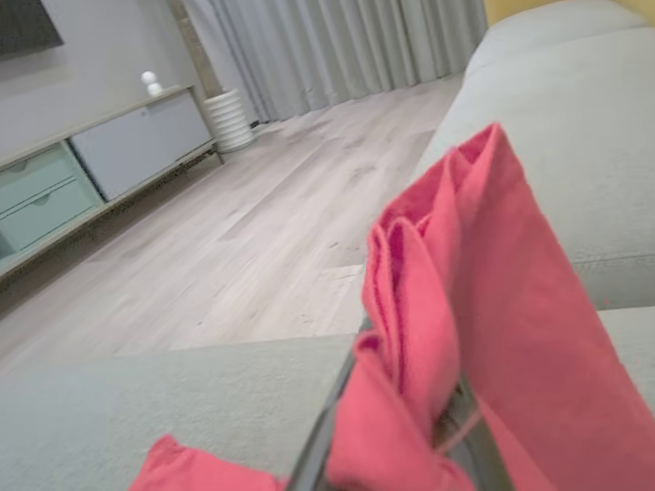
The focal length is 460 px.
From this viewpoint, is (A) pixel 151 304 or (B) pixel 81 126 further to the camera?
(B) pixel 81 126

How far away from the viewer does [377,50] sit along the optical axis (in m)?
3.479

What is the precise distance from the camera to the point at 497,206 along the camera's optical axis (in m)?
0.116

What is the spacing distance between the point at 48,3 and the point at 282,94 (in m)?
1.680

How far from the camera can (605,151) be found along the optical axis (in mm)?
503

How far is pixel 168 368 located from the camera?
42.9 cm

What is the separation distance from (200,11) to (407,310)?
3.982 m

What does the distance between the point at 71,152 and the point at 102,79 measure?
75.5 centimetres

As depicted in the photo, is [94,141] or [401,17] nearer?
[94,141]

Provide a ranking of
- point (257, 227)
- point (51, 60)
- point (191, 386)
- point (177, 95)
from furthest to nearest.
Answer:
1. point (177, 95)
2. point (51, 60)
3. point (257, 227)
4. point (191, 386)

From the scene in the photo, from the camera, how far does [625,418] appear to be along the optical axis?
10.3cm

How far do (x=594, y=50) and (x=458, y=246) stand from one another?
1.112 meters

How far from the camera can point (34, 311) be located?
6.074 ft

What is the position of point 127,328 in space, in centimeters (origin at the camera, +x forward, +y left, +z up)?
(143.2, 58.2, -24.9)

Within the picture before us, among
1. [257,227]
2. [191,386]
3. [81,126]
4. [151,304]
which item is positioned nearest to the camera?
[191,386]

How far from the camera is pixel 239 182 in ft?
8.424

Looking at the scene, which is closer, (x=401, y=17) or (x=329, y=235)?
(x=329, y=235)

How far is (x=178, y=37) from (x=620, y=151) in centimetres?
336.3

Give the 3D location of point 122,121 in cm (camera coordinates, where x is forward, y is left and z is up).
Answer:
(245.9, 98.6, 59.8)

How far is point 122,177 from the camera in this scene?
2.411 m

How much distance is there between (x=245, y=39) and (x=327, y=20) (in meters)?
0.683

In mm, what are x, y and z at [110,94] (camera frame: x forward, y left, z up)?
(2807, 1181, 824)

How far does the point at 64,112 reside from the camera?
8.360 ft
